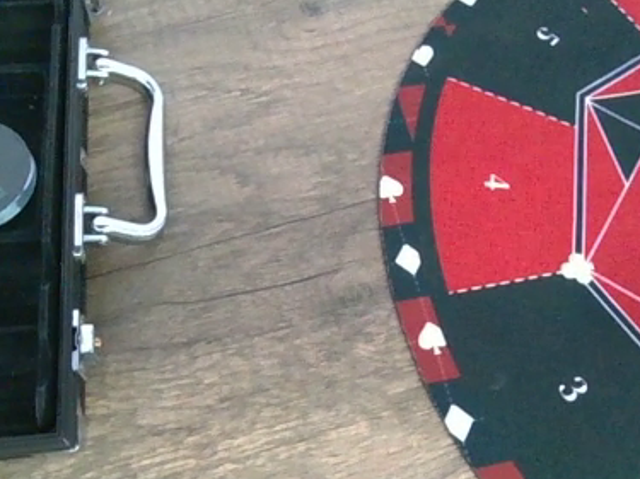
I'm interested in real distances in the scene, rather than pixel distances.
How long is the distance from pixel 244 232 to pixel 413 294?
0.09m

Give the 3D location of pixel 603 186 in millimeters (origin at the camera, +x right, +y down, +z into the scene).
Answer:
(155, -29, 367)

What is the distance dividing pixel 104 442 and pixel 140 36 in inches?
9.17

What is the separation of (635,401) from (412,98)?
0.20 metres

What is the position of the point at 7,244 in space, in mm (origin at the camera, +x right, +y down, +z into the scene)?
(-143, 2, 303)

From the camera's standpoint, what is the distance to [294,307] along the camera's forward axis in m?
0.33

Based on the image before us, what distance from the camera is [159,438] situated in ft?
0.96

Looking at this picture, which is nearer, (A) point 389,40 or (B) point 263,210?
(B) point 263,210

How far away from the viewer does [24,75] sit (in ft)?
1.14

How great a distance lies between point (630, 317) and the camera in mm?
334

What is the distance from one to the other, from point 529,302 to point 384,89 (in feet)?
0.48

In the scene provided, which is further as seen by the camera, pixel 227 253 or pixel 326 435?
pixel 227 253

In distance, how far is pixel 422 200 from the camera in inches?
14.00

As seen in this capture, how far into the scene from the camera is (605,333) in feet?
1.08

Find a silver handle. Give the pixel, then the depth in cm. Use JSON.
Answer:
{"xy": [157, 147], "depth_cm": 35.0}

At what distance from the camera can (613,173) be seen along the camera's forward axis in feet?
1.22

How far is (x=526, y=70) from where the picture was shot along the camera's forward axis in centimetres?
40.0

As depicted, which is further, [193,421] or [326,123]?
[326,123]
